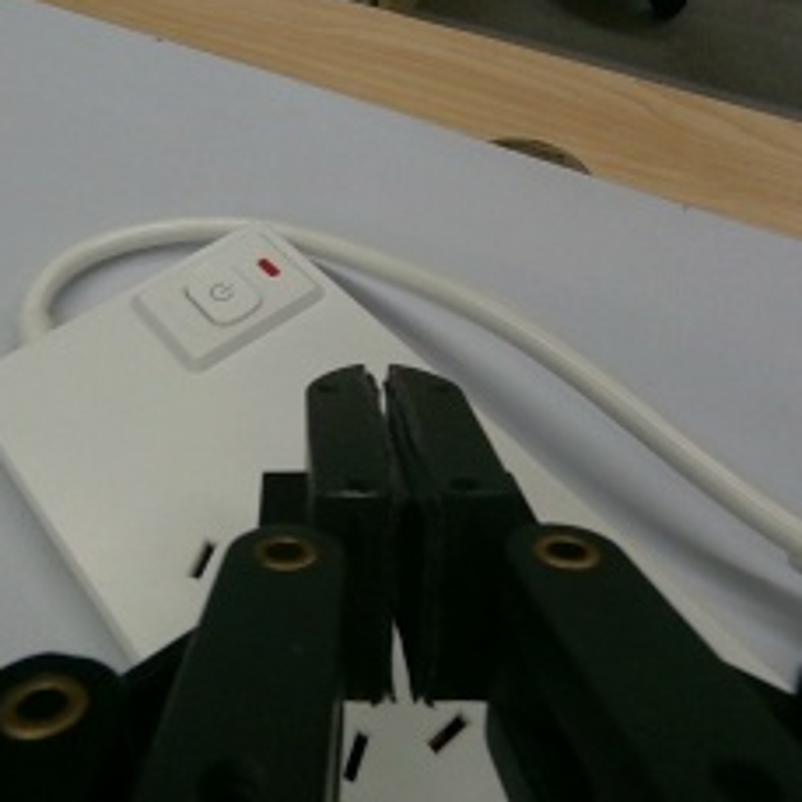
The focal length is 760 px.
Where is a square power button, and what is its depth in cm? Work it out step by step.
Location: (243, 285)
Opposite edges: (161, 336), (296, 254)
Apparent size = √((296 - 161)² + (336 - 254)²) = 158 px
Actual size ≈ 4.0 cm
Distance = focal length × actual size / apparent size = 760 × 4.0 / 158 = 19.2 cm
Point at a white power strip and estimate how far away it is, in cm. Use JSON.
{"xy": [138, 408], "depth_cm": 16.5}
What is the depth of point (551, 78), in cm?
32.2
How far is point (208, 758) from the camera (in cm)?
4.9
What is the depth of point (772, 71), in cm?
149.1
